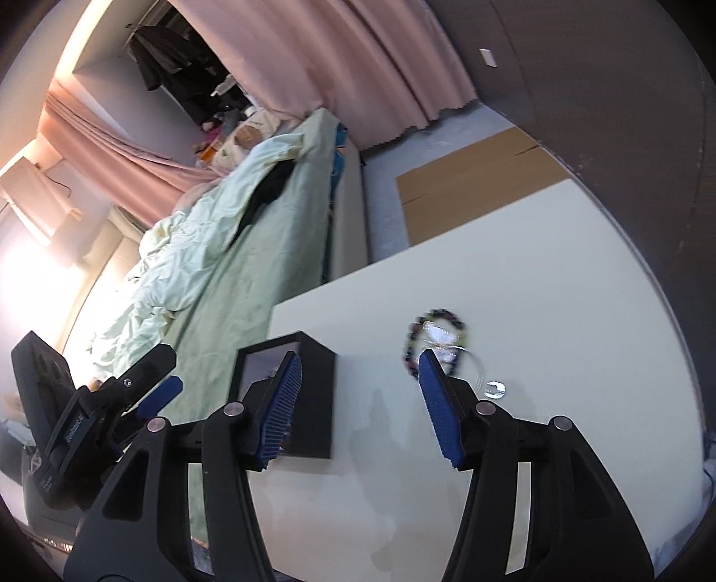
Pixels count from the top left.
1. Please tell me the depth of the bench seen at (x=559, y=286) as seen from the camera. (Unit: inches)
Its depth is about 7.5 inches.
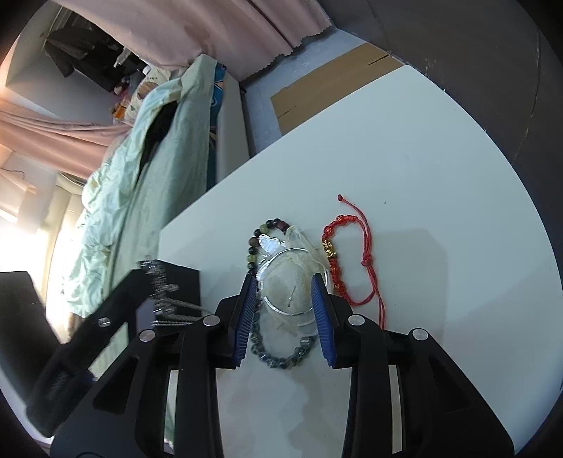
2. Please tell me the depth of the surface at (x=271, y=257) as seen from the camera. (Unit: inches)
Its depth is about 6.7 inches.
